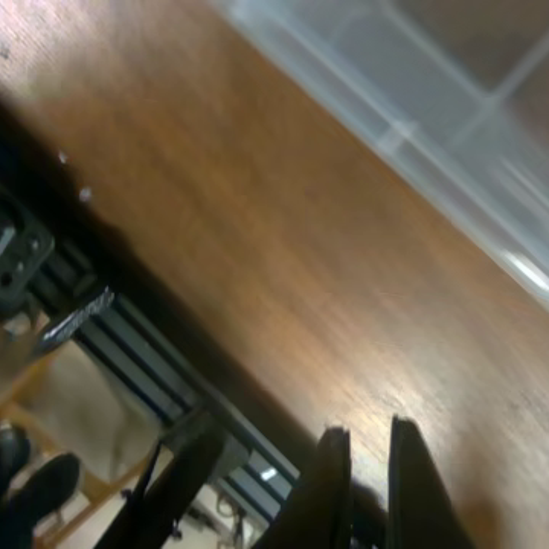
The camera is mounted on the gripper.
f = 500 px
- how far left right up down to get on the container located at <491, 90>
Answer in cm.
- 6.4 cm to the right, 5.3 cm up
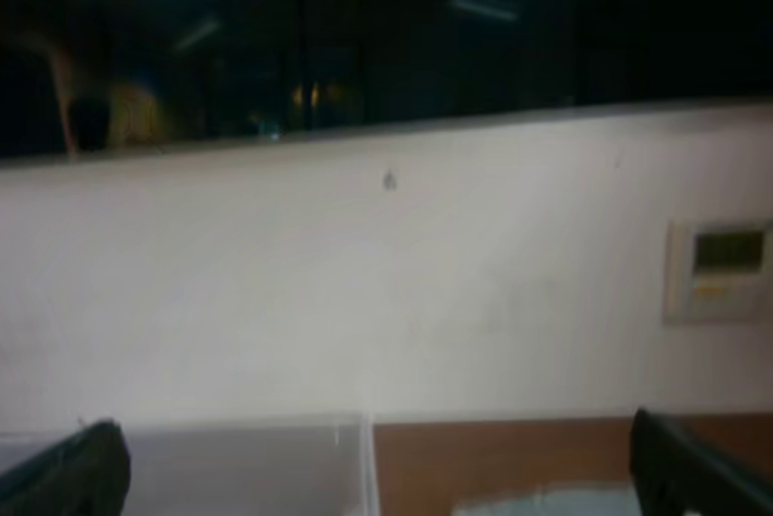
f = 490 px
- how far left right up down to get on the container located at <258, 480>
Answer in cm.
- 9.1 cm to the left, 28.4 cm down
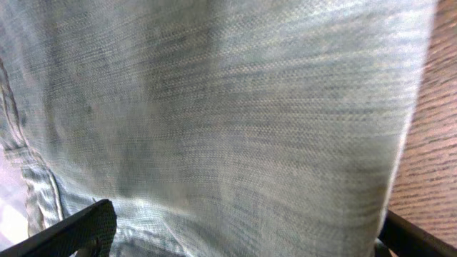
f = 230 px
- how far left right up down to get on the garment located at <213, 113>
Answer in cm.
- 0.6 cm to the left, 3.4 cm up
